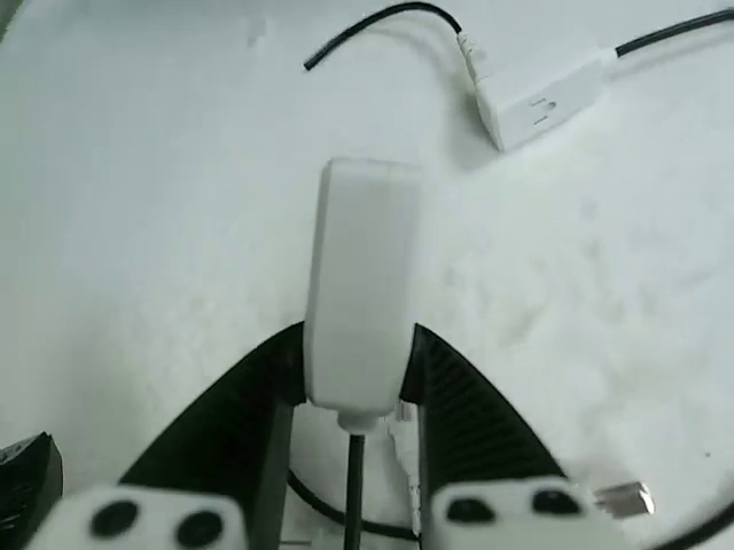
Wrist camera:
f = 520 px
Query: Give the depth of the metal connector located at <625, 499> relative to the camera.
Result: 17.1 centimeters.
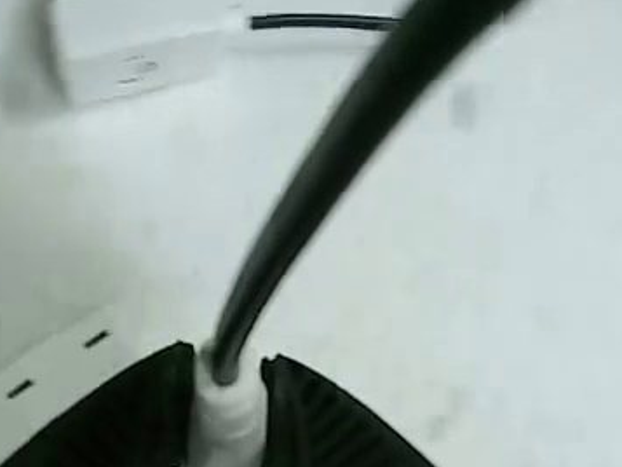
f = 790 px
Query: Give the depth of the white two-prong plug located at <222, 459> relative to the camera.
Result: 12.2 centimeters.
